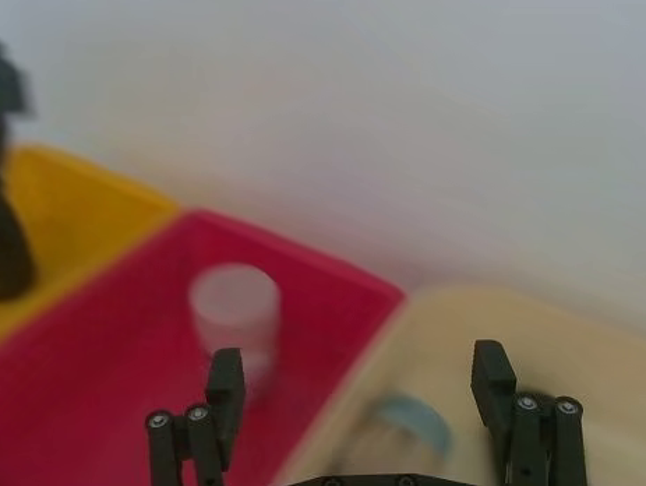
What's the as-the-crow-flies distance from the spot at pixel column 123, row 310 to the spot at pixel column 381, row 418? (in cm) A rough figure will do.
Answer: 17
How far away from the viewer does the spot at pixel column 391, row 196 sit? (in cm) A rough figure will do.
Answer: 35
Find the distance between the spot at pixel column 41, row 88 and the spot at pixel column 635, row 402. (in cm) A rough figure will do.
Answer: 49
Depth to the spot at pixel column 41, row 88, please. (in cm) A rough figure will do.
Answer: 46
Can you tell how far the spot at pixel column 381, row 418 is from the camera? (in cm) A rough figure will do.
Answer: 30
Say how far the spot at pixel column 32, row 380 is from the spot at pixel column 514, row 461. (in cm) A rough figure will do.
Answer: 26
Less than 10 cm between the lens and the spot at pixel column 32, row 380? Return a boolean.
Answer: false
